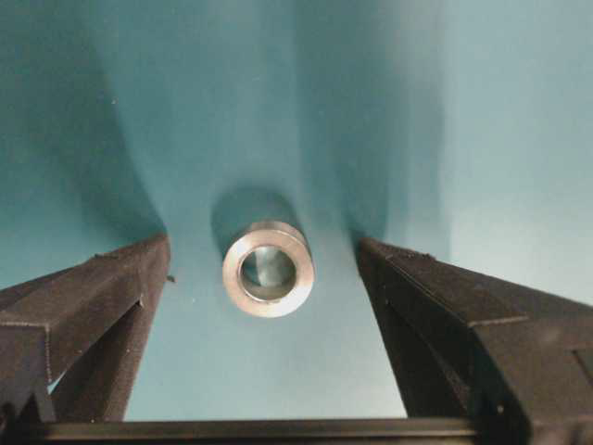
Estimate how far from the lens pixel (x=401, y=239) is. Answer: Approx. 160 mm
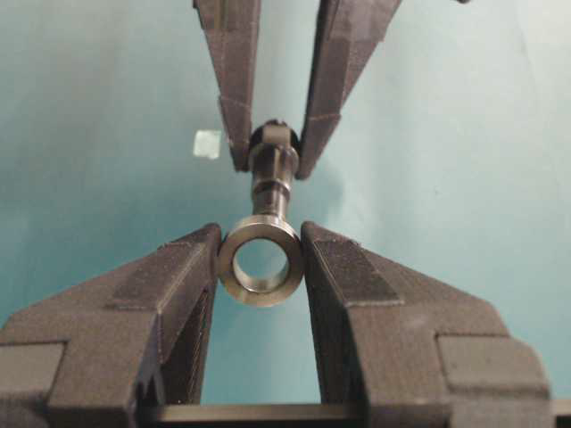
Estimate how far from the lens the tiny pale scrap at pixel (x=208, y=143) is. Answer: Approx. 242 mm
